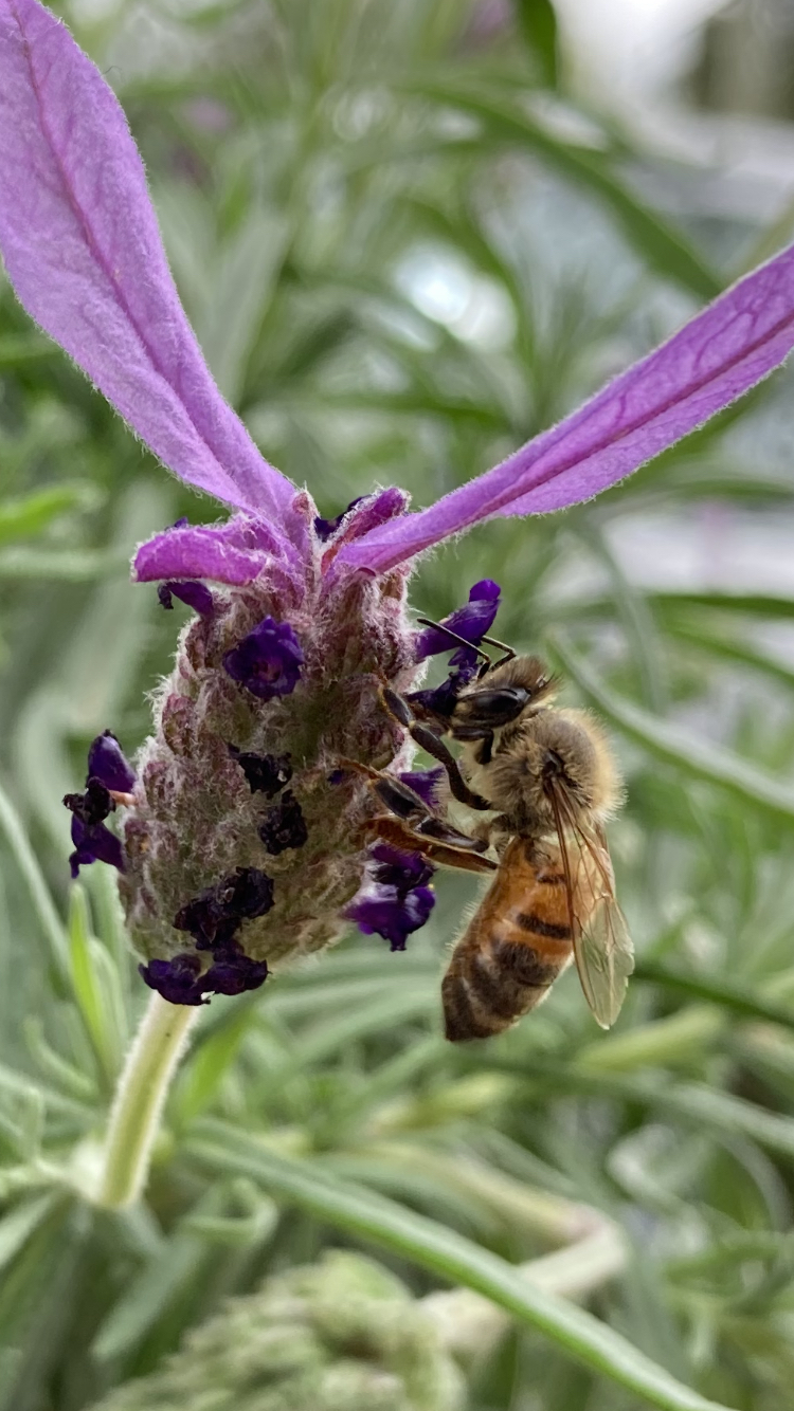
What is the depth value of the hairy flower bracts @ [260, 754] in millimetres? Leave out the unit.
50
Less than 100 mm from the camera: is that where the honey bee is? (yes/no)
yes
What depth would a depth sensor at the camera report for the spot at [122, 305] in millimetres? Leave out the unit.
49
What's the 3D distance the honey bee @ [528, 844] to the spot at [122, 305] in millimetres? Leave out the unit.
27
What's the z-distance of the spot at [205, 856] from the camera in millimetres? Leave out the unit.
52
